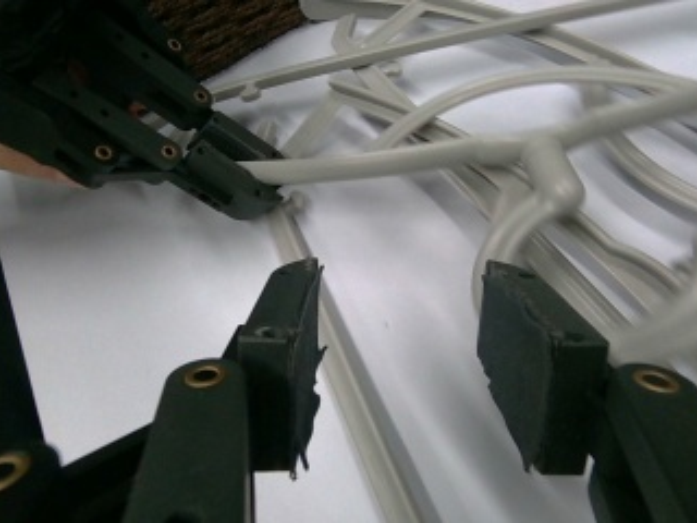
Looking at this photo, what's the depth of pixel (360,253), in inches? 8 inches
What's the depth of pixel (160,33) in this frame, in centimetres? 19 centimetres
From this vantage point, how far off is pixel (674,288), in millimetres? 159 millimetres
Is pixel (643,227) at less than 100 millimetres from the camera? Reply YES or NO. NO
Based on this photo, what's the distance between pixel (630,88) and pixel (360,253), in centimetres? 14 centimetres
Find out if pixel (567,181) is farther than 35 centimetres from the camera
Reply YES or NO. NO
